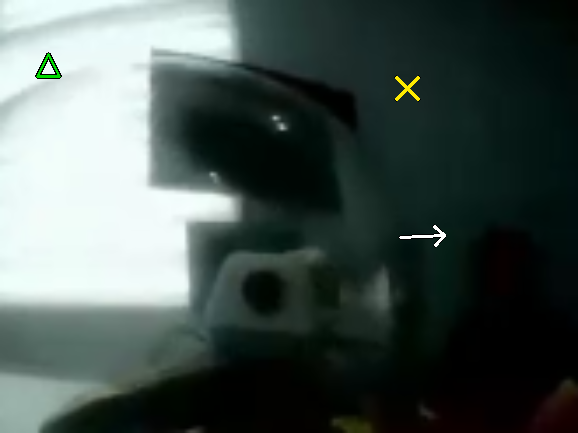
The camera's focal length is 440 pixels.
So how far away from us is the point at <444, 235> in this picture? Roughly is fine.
1.4 m.
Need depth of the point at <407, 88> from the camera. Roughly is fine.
1.5 m.
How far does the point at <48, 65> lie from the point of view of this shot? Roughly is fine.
1.6 m.
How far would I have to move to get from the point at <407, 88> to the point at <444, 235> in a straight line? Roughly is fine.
0.5 m.
